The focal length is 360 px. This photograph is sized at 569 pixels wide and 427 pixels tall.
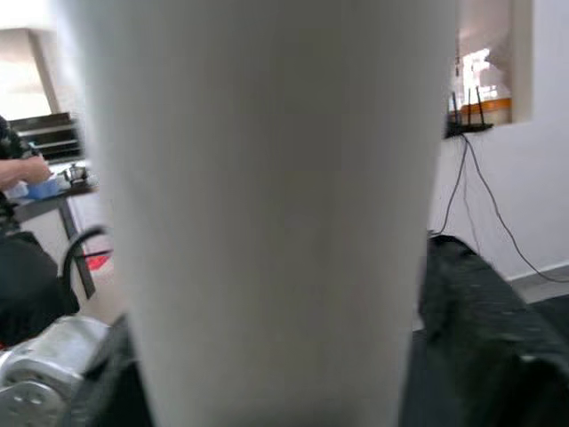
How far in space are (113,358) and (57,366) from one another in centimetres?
17.7

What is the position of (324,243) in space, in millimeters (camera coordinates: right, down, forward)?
(5, 5, 47)

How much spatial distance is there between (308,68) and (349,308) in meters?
0.03

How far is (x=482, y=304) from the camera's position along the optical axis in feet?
0.21

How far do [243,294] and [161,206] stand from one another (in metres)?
0.02

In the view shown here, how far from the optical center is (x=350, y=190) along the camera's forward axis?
0.146 feet

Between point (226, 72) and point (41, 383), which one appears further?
point (41, 383)

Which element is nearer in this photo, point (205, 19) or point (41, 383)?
point (205, 19)

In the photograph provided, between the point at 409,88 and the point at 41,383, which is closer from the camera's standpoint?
the point at 409,88

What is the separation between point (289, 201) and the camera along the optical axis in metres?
0.04

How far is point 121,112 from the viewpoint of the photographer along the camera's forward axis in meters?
0.04

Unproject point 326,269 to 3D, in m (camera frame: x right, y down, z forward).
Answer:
(0.006, 0.008, 0.049)

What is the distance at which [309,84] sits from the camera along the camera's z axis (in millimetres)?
39

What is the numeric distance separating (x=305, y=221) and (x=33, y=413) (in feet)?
0.78

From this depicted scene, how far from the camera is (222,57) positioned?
0.129 feet

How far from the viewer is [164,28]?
0.04 meters

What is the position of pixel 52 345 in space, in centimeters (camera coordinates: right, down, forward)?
(-14.0, 8.2, 21.4)

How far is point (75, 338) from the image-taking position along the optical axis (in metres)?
0.22

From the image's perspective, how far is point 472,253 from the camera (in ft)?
0.27
